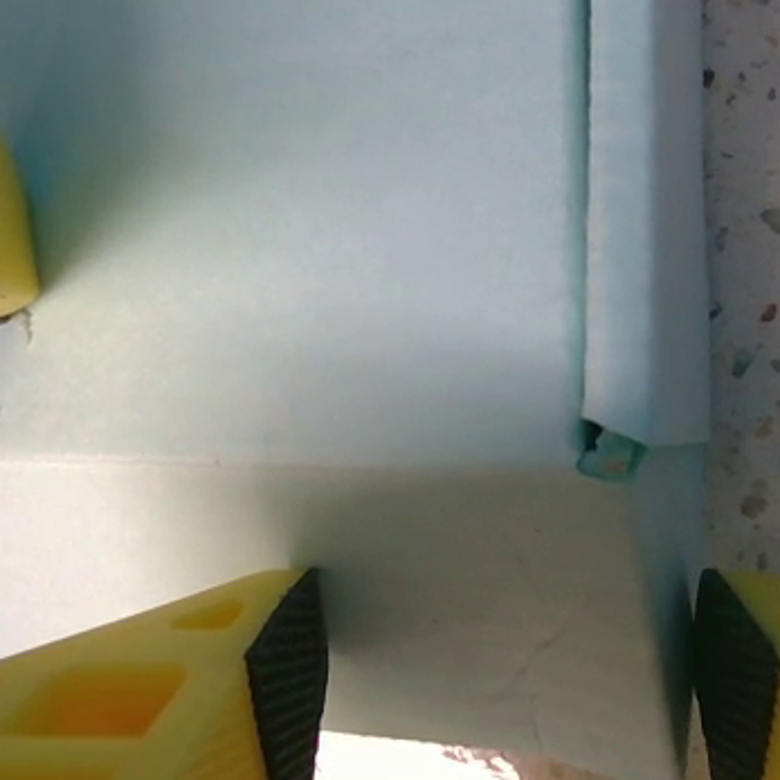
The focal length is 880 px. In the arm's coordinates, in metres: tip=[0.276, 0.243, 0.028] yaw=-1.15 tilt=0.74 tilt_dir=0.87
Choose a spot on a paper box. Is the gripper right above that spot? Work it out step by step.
Paper box: at (225, 82)
Spot straight below the gripper: (510, 616)
Offset right in the image ≈ -0.026 m
Offset up in the image ≈ 0.058 m
Image right, in the arm's axes = (cos(yaw), sin(yaw)) = (cos(-1.15), sin(-1.15)) = (0.408, -0.913)
Image up, in the arm's axes = (-sin(yaw), cos(yaw)) = (0.913, 0.408)
Move = offset right × image right + offset up × image up = -0.026 × (0.408, -0.913) + 0.058 × (0.913, 0.408) = (0.042, 0.047) m
New position = tip + move = (0.276, 0.243) + (0.042, 0.047) = (0.318, 0.290) m
Length of the move = √(0.042² + 0.047²) = 0.063 m
Lined up (within 0.02 m)? 0.063 ≥ 0.02, so no
